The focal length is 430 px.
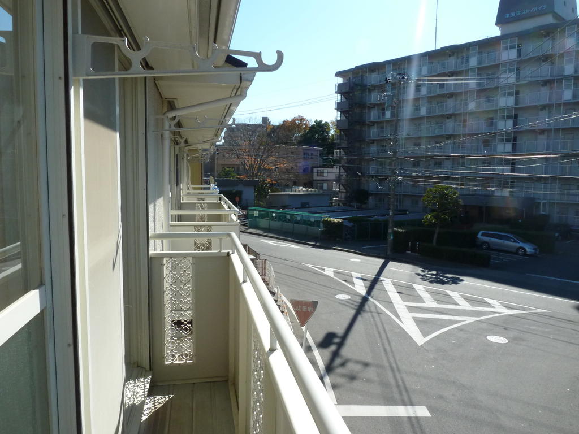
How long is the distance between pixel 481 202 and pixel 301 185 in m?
18.9

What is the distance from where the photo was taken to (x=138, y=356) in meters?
3.25

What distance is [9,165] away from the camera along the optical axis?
1063mm

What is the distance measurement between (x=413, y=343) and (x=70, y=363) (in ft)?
28.5

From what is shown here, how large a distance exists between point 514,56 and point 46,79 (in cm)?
2964

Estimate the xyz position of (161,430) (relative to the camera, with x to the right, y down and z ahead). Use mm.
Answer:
(-793, 1332, 2668)

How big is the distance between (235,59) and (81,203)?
7.42ft

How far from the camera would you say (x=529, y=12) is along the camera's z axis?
2922cm

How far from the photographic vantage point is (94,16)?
5.93ft

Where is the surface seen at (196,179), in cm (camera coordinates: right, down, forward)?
(-455, -181, 2098)

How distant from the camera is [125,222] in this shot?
312 centimetres

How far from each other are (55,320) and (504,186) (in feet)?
95.4

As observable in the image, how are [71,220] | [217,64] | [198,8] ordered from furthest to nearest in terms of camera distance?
[217,64] > [198,8] > [71,220]

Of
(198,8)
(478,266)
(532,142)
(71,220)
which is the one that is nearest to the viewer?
(71,220)

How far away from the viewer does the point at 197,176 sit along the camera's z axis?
69.3ft

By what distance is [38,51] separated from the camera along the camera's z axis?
3.97 feet

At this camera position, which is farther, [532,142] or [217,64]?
[532,142]

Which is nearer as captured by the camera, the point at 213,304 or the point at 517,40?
the point at 213,304

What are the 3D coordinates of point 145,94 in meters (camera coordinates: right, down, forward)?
(-1.09, -0.93, 3.23)

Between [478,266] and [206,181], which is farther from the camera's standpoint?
[206,181]

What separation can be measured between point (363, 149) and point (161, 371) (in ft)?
111

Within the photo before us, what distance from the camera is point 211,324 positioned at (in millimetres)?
3371

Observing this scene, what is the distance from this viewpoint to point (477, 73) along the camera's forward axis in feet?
90.0
